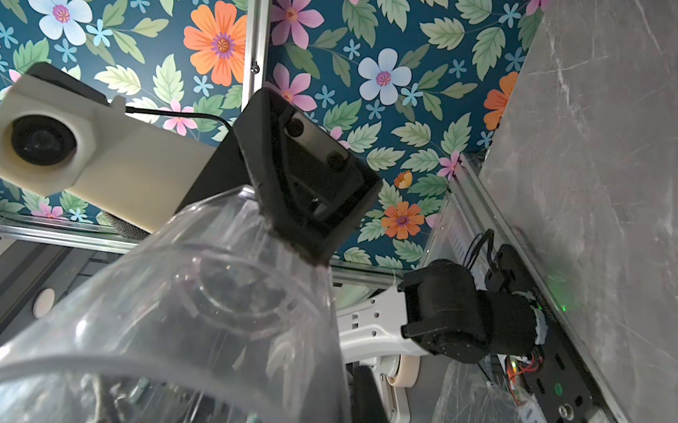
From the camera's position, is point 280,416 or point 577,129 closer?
point 280,416

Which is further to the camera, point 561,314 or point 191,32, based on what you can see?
point 191,32

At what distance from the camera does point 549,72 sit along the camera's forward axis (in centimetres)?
44.7

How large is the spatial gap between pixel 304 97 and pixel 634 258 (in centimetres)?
48.3

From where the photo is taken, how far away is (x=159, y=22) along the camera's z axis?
1.773 ft

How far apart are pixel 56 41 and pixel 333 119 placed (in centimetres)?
45.6

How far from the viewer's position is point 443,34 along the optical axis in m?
0.56

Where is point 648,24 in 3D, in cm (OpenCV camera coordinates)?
(28.1, -16.1, 31.7)

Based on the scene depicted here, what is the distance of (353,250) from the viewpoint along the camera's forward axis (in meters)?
0.80

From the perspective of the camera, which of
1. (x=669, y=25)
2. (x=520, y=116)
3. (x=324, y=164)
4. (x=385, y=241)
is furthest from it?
(x=385, y=241)

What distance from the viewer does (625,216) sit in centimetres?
32.9

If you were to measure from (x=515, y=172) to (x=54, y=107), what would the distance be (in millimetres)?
504

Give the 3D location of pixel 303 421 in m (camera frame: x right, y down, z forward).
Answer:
(-0.006, 0.034, 0.068)

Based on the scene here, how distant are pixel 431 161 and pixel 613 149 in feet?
1.14

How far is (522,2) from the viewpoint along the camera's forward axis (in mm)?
529

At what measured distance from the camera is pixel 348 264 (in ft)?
2.68

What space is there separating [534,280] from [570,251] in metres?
0.06

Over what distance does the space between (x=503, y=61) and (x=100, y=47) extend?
0.65 meters

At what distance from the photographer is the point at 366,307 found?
434 mm

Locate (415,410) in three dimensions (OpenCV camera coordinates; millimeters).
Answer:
(147, 352, 736)

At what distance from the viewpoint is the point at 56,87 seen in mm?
142

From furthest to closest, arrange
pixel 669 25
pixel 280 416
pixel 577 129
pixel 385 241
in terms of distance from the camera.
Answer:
pixel 385 241, pixel 577 129, pixel 669 25, pixel 280 416

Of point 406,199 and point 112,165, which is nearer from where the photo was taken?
point 112,165
